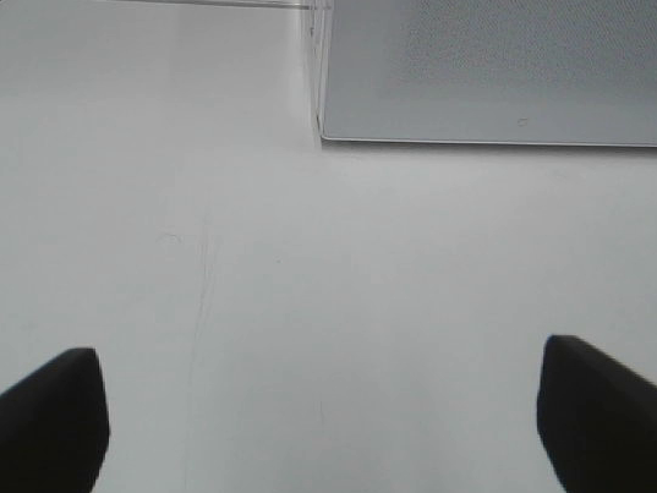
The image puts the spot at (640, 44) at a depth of four hundred forty-six millimetres.
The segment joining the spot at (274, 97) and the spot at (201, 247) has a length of one hundred eighty-six millimetres.
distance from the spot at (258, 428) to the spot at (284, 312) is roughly eighty-two millimetres
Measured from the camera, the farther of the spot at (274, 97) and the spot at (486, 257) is the spot at (274, 97).
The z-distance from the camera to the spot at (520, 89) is four hundred seventy-two millimetres.
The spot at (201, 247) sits four hundred forty-one millimetres from the camera.
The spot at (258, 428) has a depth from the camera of three hundred fifty-eight millimetres.
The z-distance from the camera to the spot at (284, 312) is four hundred nine millimetres.
